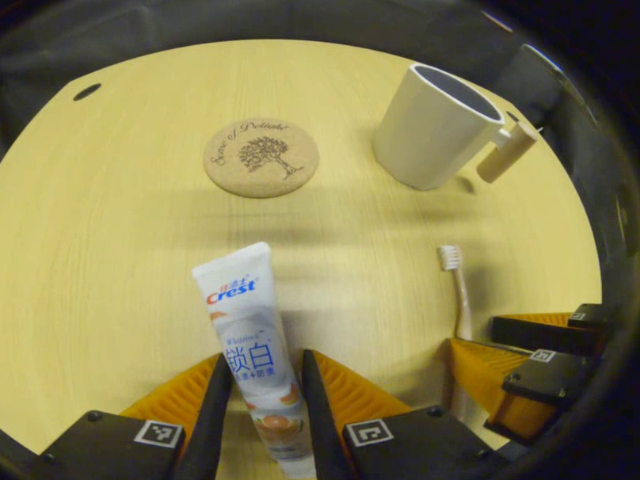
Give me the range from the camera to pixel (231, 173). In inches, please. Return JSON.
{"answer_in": 7.5}
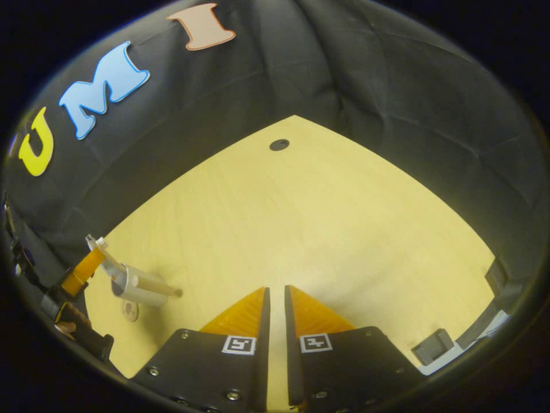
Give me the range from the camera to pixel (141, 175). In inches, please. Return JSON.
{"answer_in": 21.0}
